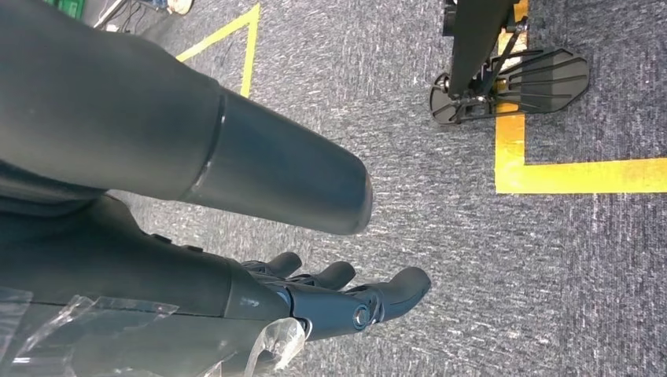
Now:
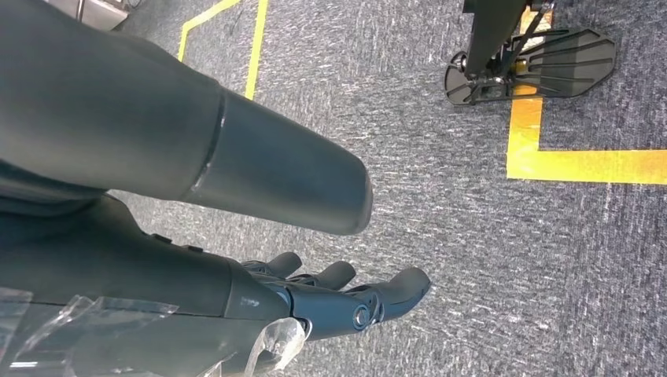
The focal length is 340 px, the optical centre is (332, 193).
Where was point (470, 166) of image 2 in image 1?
[460, 183]
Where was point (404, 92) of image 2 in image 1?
[392, 114]
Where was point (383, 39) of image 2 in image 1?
[369, 65]
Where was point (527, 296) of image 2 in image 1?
[525, 310]
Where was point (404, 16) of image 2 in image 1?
[388, 42]
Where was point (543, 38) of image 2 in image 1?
[520, 58]
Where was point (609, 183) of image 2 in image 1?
[594, 194]
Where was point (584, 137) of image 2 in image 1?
[566, 150]
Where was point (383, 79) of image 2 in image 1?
[371, 103]
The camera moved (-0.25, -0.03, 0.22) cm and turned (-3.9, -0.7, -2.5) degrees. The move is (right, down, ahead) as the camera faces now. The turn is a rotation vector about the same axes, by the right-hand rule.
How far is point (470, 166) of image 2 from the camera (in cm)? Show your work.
In image 1: (460, 183)
Lens distortion: small
Without the rotation = (460, 183) rotated by (3.9, 0.7, 2.5) degrees = (466, 165)
Disparity in x = 466 - 470 = -4 px, too small to triangulate
Depth ≈ 26.0 cm
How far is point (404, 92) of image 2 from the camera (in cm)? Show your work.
In image 1: (392, 114)
Lens distortion: small
Without the rotation = (392, 114) rotated by (3.9, 0.7, 2.5) degrees = (401, 92)
Disparity in x = 401 - 404 = -3 px, too small to triangulate
Depth ≈ 30.6 cm
